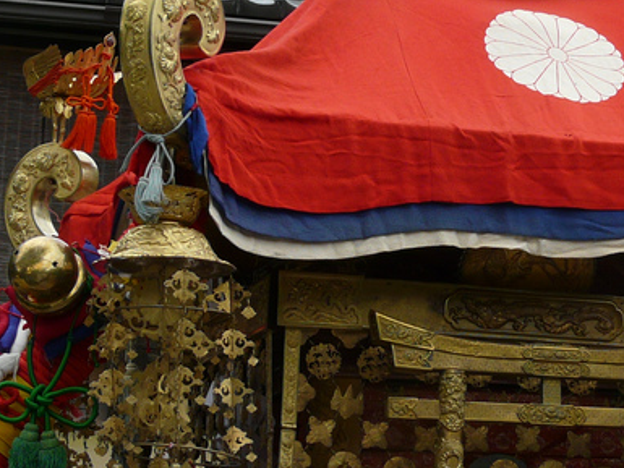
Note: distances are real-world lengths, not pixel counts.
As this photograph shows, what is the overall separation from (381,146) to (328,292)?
0.55 meters

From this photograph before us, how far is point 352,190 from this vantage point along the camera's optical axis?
16.6ft

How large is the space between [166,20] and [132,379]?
103cm

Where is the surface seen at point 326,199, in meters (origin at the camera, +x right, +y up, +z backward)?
(0.04, 0.10, -5.01)

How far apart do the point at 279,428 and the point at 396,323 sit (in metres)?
0.50

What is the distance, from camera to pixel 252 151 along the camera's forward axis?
16.3 ft

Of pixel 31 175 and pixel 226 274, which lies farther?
pixel 31 175

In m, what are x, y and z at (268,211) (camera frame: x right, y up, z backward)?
(-0.13, 0.07, -4.93)

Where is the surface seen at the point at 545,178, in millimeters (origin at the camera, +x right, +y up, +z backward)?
(731, 173, -5196)

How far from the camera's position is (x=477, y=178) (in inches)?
203

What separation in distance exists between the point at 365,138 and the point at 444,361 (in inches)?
30.0

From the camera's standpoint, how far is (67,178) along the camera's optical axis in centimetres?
590

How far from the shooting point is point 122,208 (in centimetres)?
546

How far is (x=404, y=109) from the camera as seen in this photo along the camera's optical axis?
17.2ft

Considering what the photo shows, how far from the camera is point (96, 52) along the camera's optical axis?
19.3 ft

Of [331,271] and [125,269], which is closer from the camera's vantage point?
[125,269]

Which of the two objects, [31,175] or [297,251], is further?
[31,175]

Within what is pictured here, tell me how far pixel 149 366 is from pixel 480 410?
115 centimetres

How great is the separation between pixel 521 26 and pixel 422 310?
3.71 ft

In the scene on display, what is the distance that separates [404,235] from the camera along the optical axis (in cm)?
509

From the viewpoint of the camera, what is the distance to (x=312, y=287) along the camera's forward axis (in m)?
5.35
